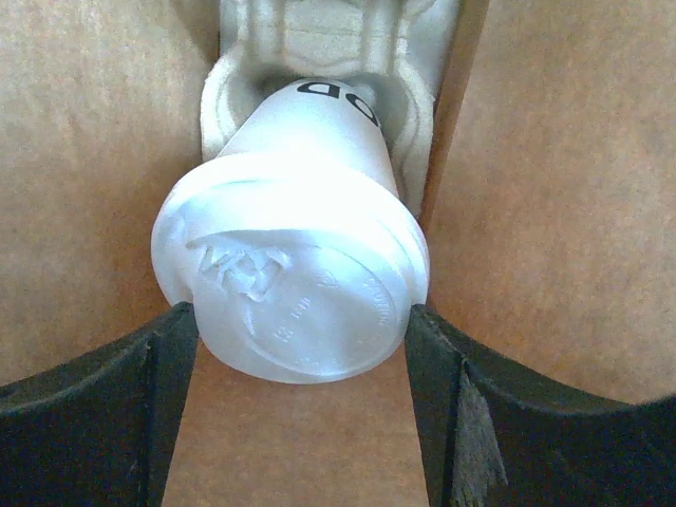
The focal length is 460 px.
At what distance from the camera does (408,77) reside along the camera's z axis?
0.217 m

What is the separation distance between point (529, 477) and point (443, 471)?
0.141 feet

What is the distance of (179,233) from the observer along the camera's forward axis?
125 mm

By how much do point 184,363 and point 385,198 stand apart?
7.3cm

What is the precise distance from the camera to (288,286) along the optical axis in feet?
0.430

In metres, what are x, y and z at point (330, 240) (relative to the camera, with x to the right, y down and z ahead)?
(-0.002, -0.003, 0.120)

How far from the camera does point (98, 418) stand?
7.7 cm

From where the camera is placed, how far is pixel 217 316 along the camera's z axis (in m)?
0.137

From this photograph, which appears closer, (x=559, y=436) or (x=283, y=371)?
(x=559, y=436)

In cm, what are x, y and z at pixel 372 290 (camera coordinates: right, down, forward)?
(1.0, 1.1, 13.1)

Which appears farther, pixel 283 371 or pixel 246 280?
pixel 283 371

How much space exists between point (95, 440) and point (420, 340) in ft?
0.262

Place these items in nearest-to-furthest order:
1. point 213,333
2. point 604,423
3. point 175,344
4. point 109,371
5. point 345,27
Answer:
point 604,423
point 109,371
point 175,344
point 213,333
point 345,27

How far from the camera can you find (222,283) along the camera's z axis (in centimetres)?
13.0

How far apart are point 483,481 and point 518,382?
0.70 inches

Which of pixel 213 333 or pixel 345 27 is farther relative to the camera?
pixel 345 27

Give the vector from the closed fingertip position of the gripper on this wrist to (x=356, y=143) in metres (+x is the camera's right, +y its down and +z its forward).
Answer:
(0.019, -0.057, 0.009)

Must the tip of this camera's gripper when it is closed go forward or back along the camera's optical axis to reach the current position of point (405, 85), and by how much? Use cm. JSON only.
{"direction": "forward", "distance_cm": 6.9}

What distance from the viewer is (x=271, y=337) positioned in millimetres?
143

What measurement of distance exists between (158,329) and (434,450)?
2.91 inches

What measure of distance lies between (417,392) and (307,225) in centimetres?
5.5

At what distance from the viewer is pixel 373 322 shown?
139mm

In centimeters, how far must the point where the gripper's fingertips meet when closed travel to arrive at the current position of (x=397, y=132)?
11.9

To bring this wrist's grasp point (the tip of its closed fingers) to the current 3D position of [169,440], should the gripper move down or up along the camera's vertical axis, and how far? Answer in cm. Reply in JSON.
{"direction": "down", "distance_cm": 2.8}

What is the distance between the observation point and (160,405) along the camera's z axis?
0.107 metres

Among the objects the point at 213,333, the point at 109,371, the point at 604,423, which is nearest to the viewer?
the point at 604,423

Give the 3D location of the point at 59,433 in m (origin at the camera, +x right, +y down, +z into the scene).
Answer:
(-0.041, 0.026, 0.065)
